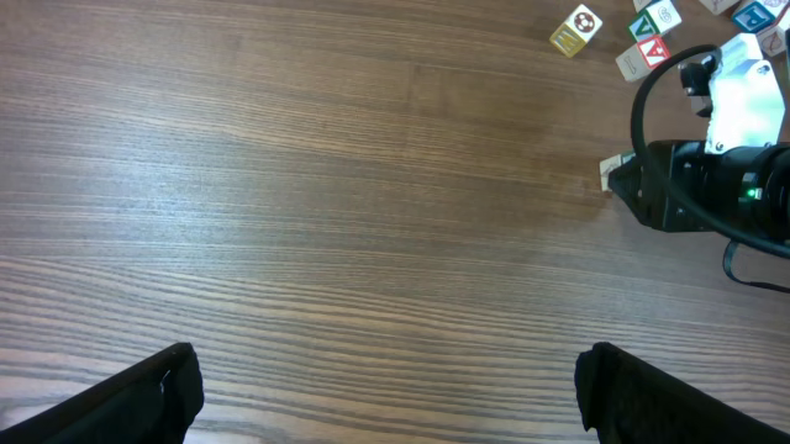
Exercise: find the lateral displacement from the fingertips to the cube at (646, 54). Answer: Right 24.6 centimetres.
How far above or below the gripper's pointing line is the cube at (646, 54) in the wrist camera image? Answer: Up 4.9 centimetres.
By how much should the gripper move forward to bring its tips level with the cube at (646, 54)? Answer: Around 35.4 centimetres.
